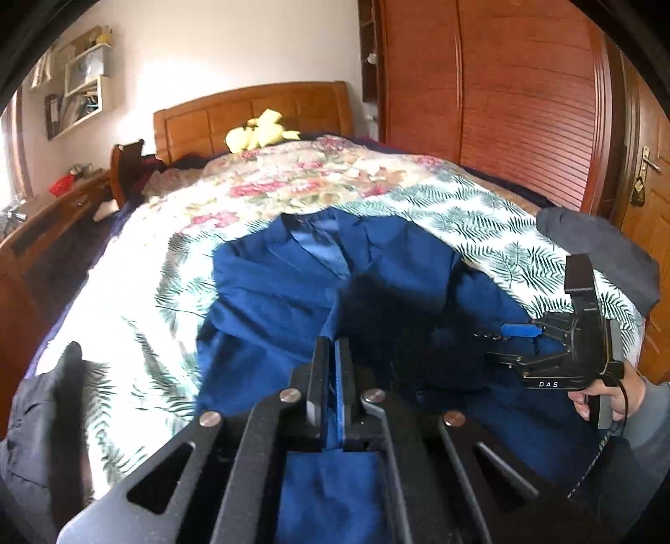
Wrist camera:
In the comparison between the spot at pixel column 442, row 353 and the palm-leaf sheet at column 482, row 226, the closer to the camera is the spot at pixel column 442, row 353.
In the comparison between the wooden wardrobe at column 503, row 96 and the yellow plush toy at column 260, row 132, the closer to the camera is the wooden wardrobe.
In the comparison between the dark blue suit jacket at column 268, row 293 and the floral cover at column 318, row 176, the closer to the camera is the dark blue suit jacket.
